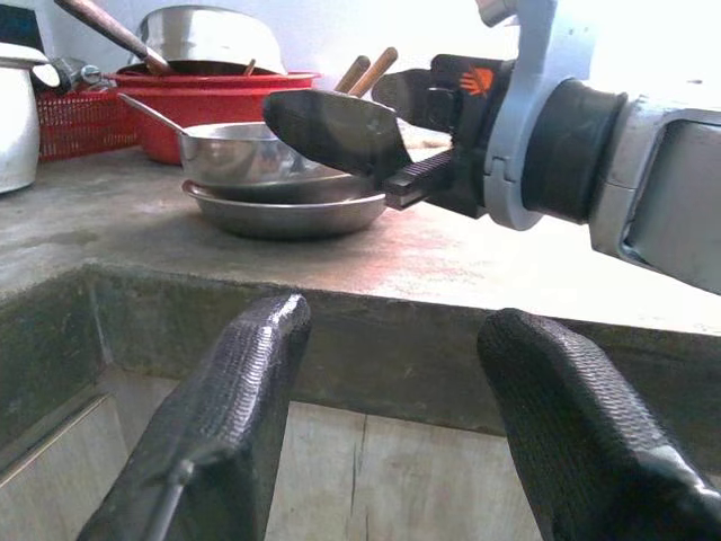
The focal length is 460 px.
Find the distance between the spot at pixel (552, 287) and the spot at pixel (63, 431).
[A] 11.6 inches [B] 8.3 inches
A
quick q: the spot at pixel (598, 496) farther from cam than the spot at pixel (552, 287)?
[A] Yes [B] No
B
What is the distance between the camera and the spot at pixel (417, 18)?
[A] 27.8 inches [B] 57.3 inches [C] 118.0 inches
A
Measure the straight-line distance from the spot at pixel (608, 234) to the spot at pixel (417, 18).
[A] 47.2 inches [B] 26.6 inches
B
